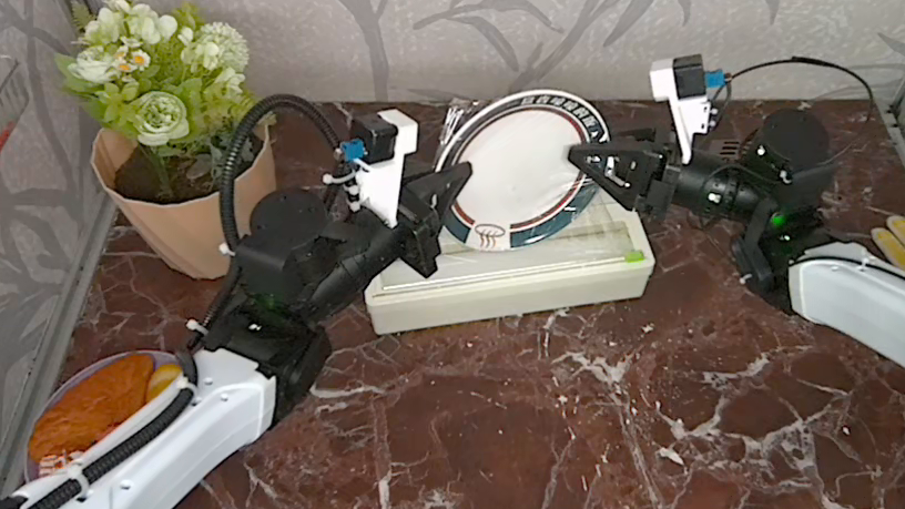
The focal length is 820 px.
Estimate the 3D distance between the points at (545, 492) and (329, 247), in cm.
41.6
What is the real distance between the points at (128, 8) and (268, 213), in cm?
41.0
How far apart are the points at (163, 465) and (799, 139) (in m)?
0.538
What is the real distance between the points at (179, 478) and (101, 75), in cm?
47.9
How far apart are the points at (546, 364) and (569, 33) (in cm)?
48.4
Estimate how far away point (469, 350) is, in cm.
97.5
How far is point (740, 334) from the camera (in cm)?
99.1
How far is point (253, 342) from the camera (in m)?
0.617
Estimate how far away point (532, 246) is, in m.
0.824
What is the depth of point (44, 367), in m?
1.012
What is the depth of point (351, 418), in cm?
92.3
